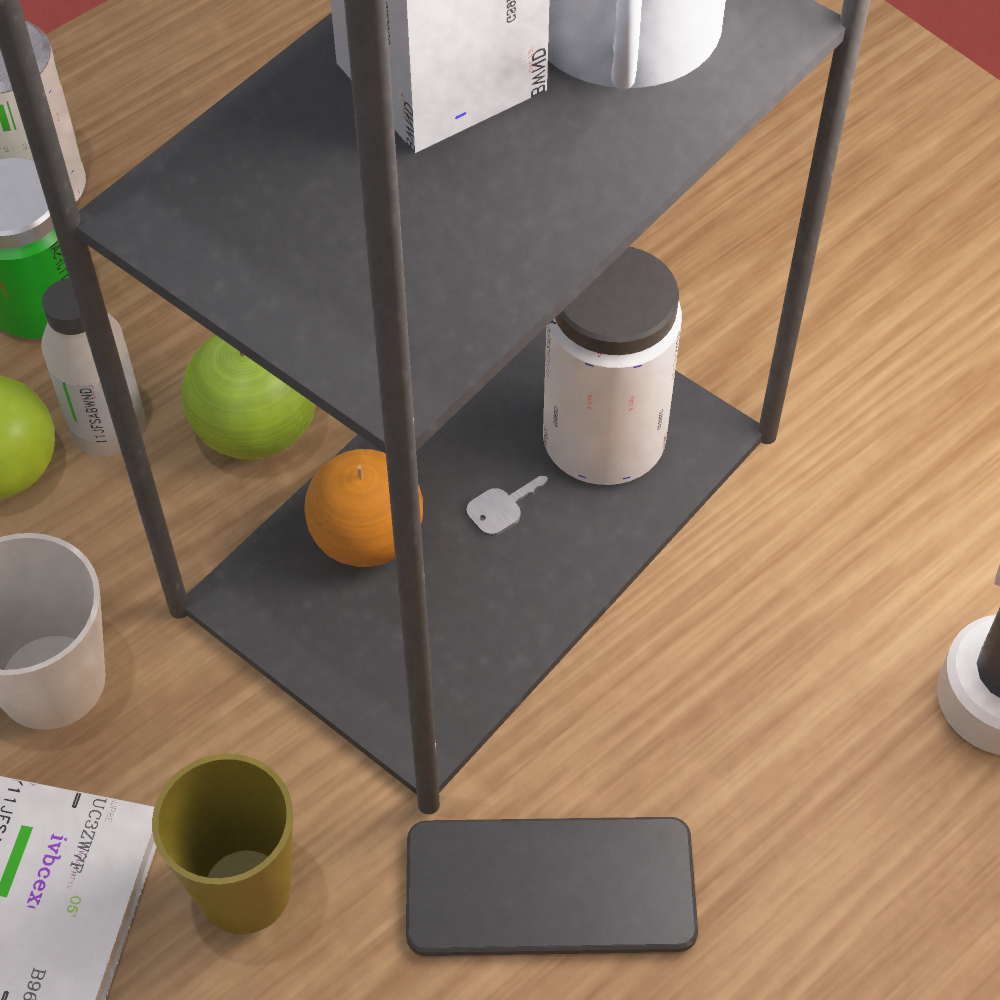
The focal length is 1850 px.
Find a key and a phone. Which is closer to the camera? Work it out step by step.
Key: at (500, 508), depth ≈ 106.8 cm
Phone: at (550, 886), depth ≈ 94.5 cm
Depths: 94.5 < 106.8
Closer: phone
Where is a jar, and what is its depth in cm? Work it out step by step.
Pixel: (613, 372)
Edges: (545, 356), (674, 373)
Size in the image = √((674 − 545)² + (373 − 356)²) = 130 px
Actual size ≈ 7.1 cm
Distance from the camera = focal length × actual size ÷ size in the image = 1850 × 7.1 ÷ 130 = 101.0 cm
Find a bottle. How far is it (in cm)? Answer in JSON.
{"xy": [82, 374], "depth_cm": 103.5}
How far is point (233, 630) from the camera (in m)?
1.028
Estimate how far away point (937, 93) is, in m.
1.268
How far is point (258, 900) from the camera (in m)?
0.896
